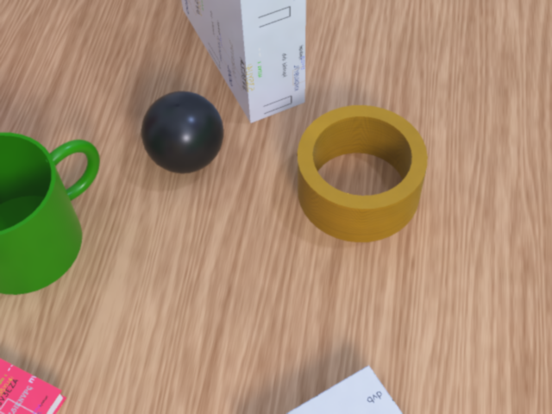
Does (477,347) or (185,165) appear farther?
(185,165)

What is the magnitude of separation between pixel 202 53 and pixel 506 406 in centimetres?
40.8

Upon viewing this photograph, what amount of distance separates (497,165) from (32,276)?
1.250ft

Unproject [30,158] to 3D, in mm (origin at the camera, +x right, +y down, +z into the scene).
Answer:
(-186, -37, 610)

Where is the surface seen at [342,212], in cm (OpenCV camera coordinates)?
(5.0, 0.4, 59.9)

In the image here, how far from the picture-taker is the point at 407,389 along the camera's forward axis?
563mm

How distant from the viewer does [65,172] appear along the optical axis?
2.210 feet

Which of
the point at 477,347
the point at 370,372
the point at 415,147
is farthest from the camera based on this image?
the point at 415,147

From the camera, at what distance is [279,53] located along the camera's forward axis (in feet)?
2.114

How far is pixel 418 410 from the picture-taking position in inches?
21.81

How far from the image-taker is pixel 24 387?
21.84 inches

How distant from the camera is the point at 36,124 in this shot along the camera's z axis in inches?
27.69

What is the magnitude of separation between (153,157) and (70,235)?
90mm

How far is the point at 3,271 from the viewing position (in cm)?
58.1

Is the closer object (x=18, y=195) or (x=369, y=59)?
(x=18, y=195)

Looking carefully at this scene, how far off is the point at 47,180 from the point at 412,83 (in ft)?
1.071

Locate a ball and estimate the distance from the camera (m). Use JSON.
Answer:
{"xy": [182, 132], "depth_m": 0.619}

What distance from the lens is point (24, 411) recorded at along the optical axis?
545mm
